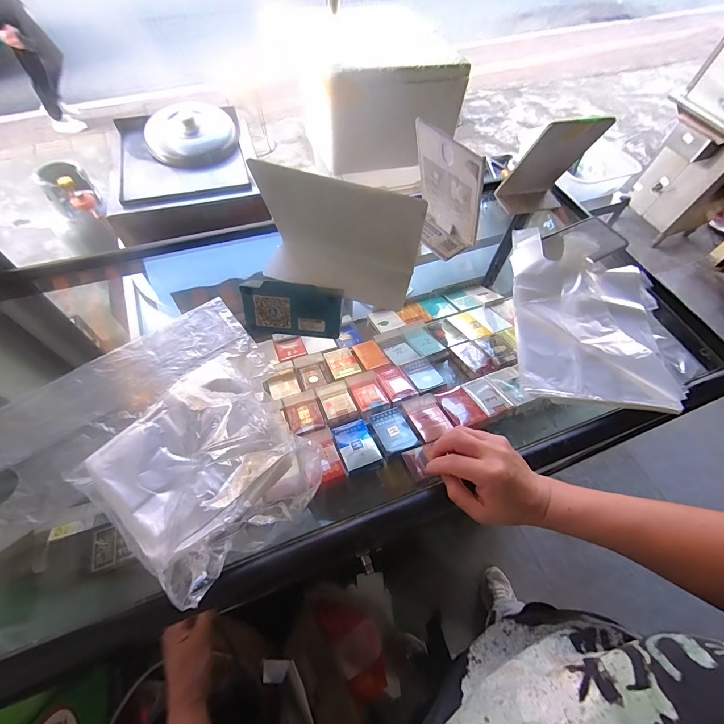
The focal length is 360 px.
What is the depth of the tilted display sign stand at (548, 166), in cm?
59.5
